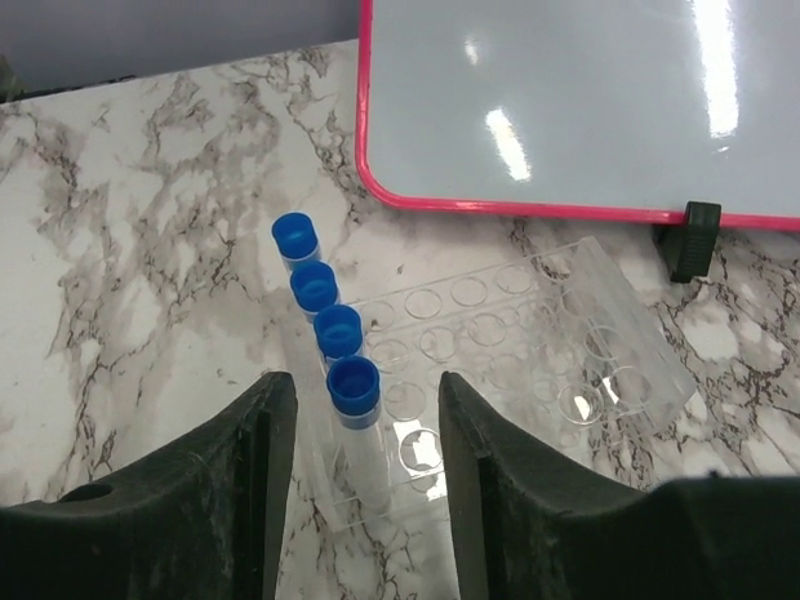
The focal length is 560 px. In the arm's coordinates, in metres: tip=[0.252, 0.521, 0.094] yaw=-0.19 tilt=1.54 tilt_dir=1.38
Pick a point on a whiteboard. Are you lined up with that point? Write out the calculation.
Whiteboard: pixel (565, 109)
Spot straight below the gripper: (365, 384)
Offset right in the picture: about 0.085 m
Offset up in the picture: about 0.147 m
Picture right, in the arm's axes = (cos(yaw), sin(yaw)) = (cos(-0.19), sin(-0.19)) = (0.982, -0.189)
Picture up, in the arm's axes = (-sin(yaw), cos(yaw)) = (0.189, 0.982)
Move = offset right * picture right + offset up * picture up = 0.085 * (0.982, -0.189) + 0.147 * (0.189, 0.982) = (0.111, 0.128) m
New position = tip + move = (0.252, 0.521) + (0.111, 0.128) = (0.363, 0.649) m
Length of the move = sqrt(0.111^2 + 0.128^2) = 0.169 m
Lined up (within 0.02 m)? 0.169 >= 0.02, so no
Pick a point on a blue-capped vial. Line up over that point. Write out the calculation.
Blue-capped vial: pixel (338, 323)
Spot straight below the gripper: (365, 384)
Offset right in the picture: about -0.007 m
Offset up in the picture: about 0.015 m
Picture right, in the arm's axes = (cos(yaw), sin(yaw)) = (cos(-0.19), sin(-0.19)) = (0.982, -0.189)
Picture up, in the arm's axes = (-sin(yaw), cos(yaw)) = (0.189, 0.982)
Move = offset right * picture right + offset up * picture up = -0.007 * (0.982, -0.189) + 0.015 * (0.189, 0.982) = (-0.004, 0.016) m
New position = tip + move = (0.252, 0.521) + (-0.004, 0.016) = (0.248, 0.537) m
Length of the move = sqrt((-0.004)^2 + 0.016^2) = 0.016 m
Lined up to begin with (within 0.02 m)? 0.016 < 0.02, so yes
